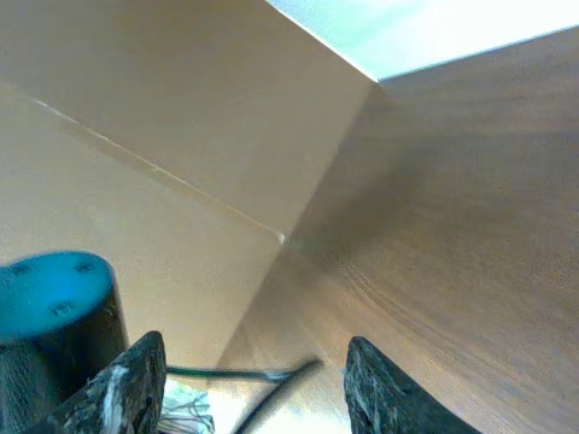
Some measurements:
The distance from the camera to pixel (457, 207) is 0.510 metres.
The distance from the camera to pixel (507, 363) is 0.366 metres.
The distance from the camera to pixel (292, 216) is 0.890 metres.
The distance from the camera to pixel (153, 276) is 0.803 metres.
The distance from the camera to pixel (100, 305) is 0.149 metres.
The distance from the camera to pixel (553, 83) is 0.479 metres.
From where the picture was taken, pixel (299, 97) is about 0.845 metres away.
